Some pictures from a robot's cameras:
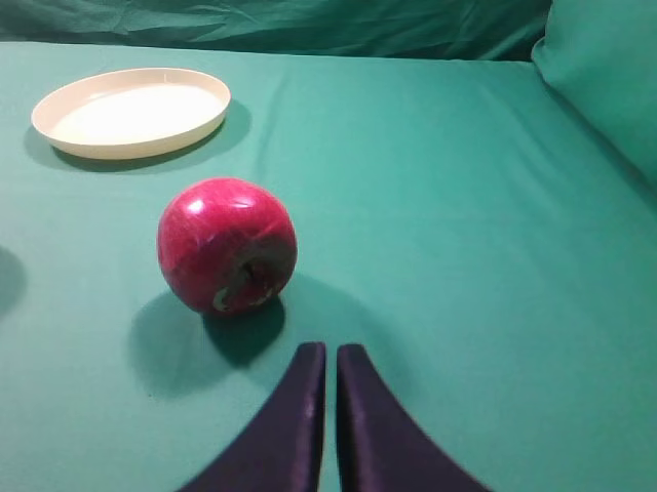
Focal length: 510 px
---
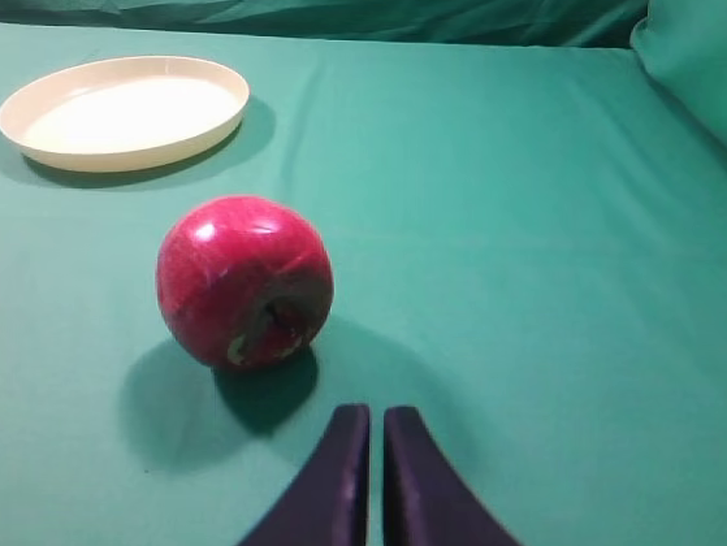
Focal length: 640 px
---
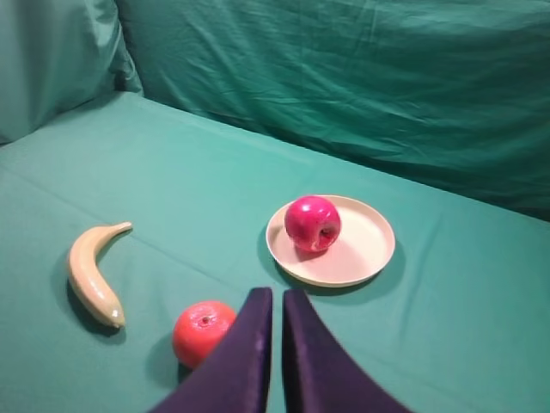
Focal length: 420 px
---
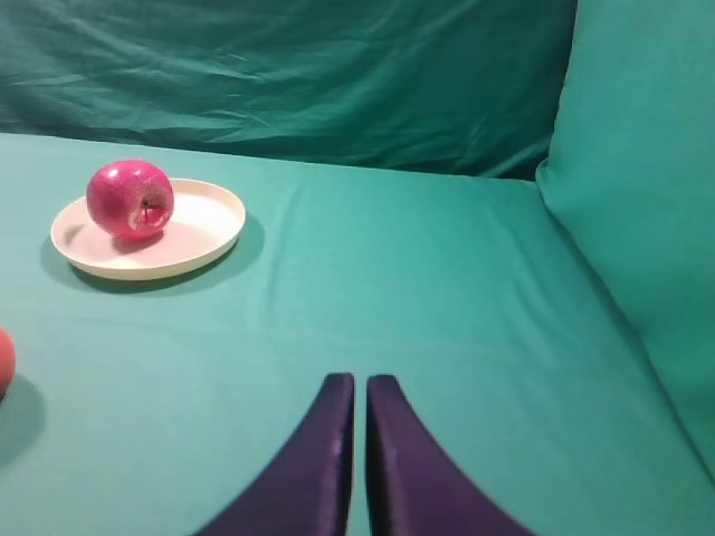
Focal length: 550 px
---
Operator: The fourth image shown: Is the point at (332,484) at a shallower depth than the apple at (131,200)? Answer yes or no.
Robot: yes
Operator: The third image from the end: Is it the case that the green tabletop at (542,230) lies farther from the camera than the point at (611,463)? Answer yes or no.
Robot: yes
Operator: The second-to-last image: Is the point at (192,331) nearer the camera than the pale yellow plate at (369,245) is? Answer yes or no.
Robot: yes
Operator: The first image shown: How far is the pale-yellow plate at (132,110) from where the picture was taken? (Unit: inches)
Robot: 20.8
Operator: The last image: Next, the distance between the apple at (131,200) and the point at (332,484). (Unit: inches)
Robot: 19.6
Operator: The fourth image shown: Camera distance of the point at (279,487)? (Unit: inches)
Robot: 3.0
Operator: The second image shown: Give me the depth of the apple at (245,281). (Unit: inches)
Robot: 10.3
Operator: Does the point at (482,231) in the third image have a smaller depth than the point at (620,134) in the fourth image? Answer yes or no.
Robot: no
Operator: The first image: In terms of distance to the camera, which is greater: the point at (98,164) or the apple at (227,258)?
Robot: point at (98,164)
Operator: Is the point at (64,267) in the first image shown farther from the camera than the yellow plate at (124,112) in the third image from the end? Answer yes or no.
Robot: no
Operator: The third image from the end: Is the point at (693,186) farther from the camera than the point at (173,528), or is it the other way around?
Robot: point at (693,186)
